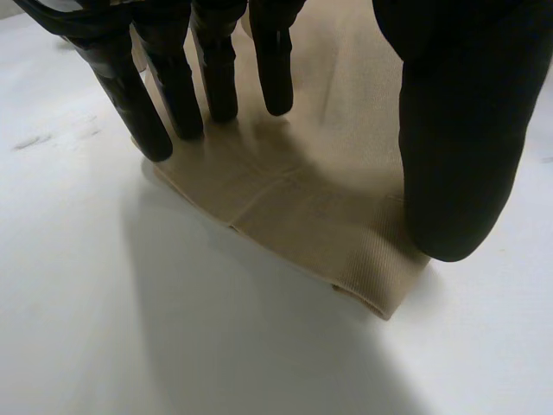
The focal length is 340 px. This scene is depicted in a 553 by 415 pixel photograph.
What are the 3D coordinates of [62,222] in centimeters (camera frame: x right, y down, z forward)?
(-11.3, 0.6, 17.7)

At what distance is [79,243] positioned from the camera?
6.57 inches

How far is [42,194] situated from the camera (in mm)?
194

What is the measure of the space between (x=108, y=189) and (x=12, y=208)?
5.6 cm

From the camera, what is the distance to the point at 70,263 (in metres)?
0.160

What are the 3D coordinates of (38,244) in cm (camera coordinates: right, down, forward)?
(-12.0, 1.7, 16.9)

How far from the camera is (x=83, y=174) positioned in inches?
7.90

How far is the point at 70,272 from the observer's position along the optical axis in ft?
0.513

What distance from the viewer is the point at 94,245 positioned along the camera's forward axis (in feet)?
0.540

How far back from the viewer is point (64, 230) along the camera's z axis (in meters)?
0.174

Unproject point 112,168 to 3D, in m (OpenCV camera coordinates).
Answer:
(-0.098, -0.025, 0.200)

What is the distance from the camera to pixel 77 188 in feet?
0.634

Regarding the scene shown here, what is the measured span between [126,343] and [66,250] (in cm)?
6.3

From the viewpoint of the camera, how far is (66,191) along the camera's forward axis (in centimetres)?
19.3
